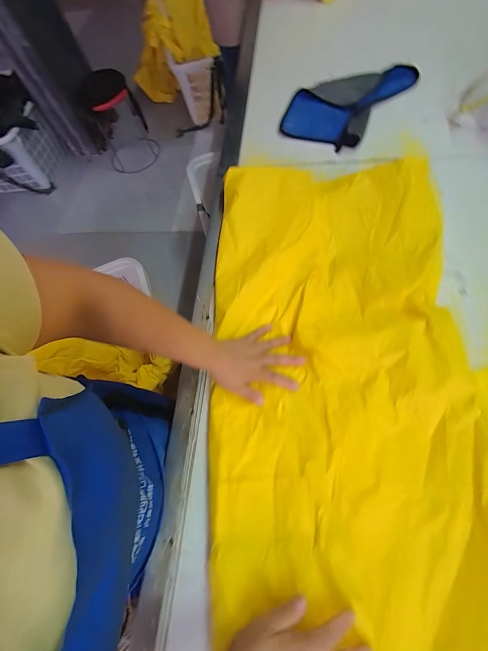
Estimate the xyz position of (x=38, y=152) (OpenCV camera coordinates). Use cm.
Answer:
(-137.8, -115.8, 193.7)

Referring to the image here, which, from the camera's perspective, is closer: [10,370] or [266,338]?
[10,370]

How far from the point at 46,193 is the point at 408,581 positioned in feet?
8.898

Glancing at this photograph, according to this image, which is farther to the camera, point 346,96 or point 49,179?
point 49,179

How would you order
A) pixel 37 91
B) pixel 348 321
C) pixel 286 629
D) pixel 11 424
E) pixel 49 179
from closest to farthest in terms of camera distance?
1. pixel 11 424
2. pixel 286 629
3. pixel 348 321
4. pixel 37 91
5. pixel 49 179

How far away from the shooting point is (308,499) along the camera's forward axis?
1.301 feet

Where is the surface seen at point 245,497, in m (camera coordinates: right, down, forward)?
(0.002, 0.244, 0.409)

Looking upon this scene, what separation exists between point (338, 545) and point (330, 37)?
170.8cm

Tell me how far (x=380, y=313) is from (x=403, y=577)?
0.369 metres

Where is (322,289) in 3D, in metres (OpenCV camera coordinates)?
(0.149, -0.068, 0.546)

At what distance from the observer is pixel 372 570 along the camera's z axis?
1.225 feet

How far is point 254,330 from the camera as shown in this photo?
0.535 m

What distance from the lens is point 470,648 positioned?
0.334 meters

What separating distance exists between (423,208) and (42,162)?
7.974 feet

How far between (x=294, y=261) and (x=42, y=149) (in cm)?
225.0

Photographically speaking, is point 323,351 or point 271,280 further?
point 271,280

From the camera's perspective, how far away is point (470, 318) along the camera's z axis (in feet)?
1.716

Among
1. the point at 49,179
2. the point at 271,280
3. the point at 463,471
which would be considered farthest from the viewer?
the point at 49,179

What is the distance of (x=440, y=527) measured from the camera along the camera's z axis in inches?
15.16

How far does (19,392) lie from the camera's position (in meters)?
0.183

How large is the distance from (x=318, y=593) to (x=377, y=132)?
0.942 m

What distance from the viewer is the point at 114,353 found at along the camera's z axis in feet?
3.857

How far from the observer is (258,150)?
2.742 ft
